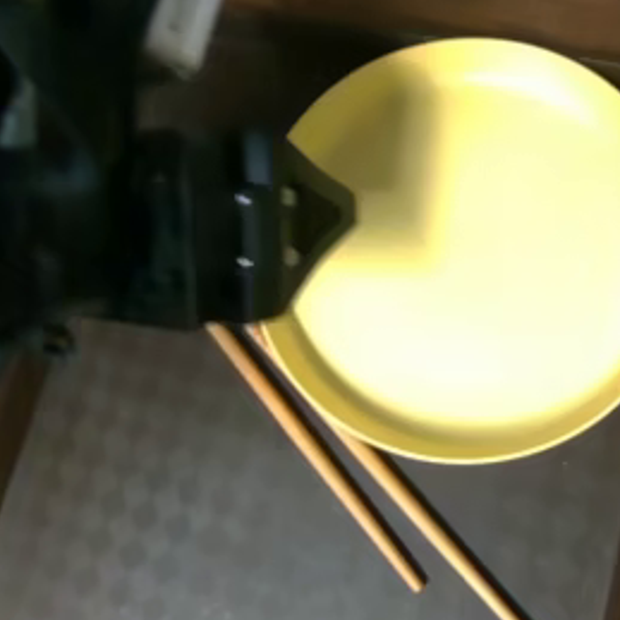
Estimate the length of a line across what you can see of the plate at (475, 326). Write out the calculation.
Physical size ≈ 18.5 cm
Edge pixels: (453, 461), (511, 41)
Size in pixels = sqrt((511 - 453)^2 + (461 - 41)^2) = 424 px
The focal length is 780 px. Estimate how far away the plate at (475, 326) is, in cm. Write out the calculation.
Distance from the camera = focal length * physical size / size in pixels = 780 * 18.5 / 424 = 34.0 cm
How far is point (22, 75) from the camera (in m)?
0.18
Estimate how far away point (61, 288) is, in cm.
22.5
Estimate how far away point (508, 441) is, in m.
0.32
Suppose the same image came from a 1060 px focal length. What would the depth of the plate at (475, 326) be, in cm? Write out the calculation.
Distance from the camera = focal length * physical size / size in pixels = 1060 * 18.5 / 424 = 46.2 cm
